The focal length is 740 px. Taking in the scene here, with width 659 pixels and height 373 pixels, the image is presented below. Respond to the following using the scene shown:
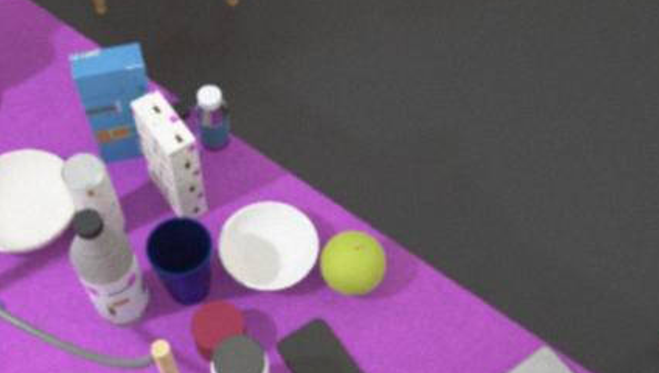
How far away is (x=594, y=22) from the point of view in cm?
222.8

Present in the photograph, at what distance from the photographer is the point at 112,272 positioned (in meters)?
0.781

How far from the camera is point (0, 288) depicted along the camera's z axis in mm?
917

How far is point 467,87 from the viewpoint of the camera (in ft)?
6.803

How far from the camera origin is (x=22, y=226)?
964mm

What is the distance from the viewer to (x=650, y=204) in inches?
74.80

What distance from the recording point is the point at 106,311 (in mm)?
858

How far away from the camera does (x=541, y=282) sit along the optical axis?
5.789 ft
